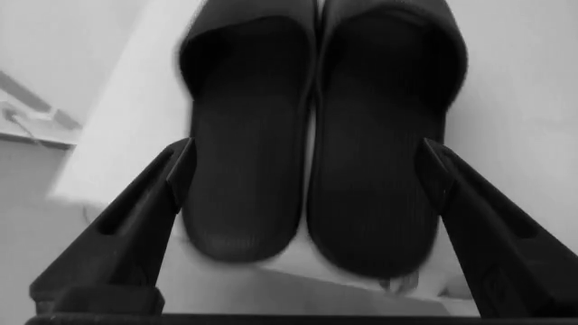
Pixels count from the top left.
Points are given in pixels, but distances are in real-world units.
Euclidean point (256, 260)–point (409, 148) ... 12.9 centimeters.
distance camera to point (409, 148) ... 20.3 centimeters.
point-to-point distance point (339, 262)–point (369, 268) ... 1.9 centimeters.
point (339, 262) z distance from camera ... 18.7 centimeters.
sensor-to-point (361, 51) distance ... 21.0 centimeters.
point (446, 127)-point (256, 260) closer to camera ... Point (256, 260).
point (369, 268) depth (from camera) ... 18.5 centimeters.
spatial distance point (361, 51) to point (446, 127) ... 8.8 centimeters.
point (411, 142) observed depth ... 20.4 centimeters.
